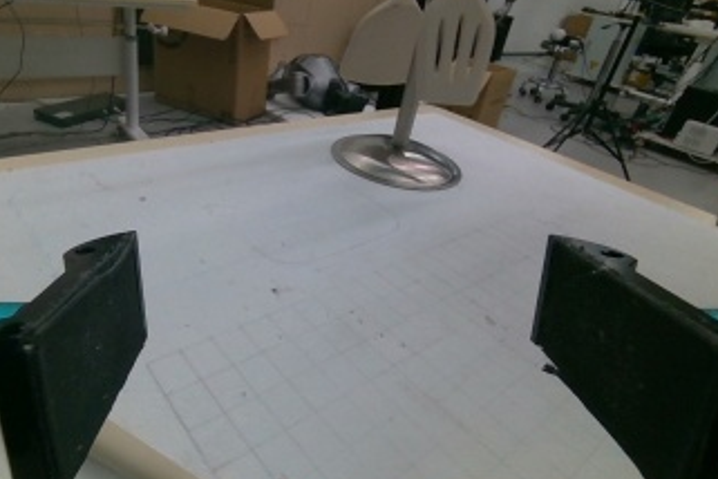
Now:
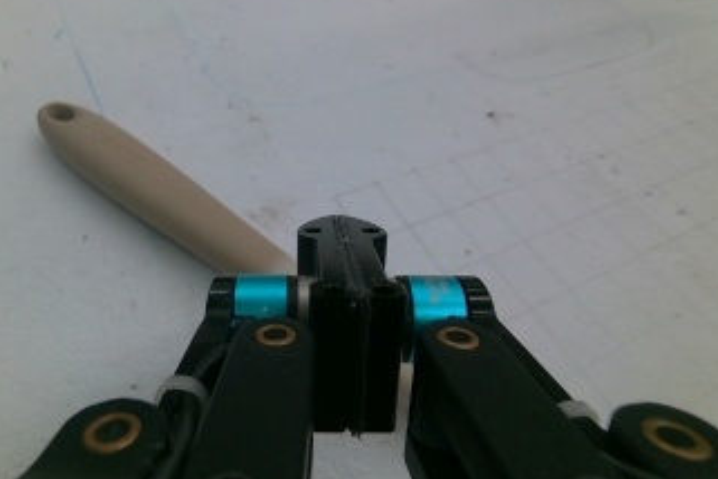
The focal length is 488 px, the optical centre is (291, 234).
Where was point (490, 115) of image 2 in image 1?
[274, 290]
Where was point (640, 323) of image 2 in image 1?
[364, 428]
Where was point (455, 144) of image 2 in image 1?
[244, 314]
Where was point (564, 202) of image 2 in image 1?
[320, 348]
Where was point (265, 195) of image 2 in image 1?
hidden
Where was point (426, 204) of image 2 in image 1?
[216, 362]
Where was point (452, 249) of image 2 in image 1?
[233, 393]
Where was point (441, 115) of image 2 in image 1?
[237, 294]
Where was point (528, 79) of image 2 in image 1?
[306, 261]
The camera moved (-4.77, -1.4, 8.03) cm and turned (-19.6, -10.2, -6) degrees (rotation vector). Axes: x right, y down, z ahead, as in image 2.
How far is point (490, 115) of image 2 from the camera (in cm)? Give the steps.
Match in image 1: (274, 290)
Lens distortion: small
Corrected for the turn = (274, 290) rotated by (19.6, 10.2, 6) degrees = (366, 123)
Parallax in x = 366 - 490 = -124 px
Pixels from centre = 366 - 291 = 75 px
Depth = (focal length · move right - pixels from centre · move ahead) / parallax = (488 · (-4.77) - 75 · 8.03) / (-124) = (-2327.76 - 602.25) / (-124) = -2930.01 / (-124) = 23.6 cm
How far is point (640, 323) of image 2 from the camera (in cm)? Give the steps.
Match in image 1: (364, 428)
Lens distortion: small
Corrected for the turn = (364, 428) rotated by (19.6, 10.2, 6) degrees = (436, 266)
Parallax in x = 436 - 640 = -204 px
Pixels from centre = 436 - 291 = 145 px
Depth = (focal length · move right - pixels from centre · move ahead) / parallax = (488 · (-4.77) - 145 · 8.03) / (-204) = (-2327.76 - 1164.35) / (-204) = -3492.11 / (-204) = 17.1 cm
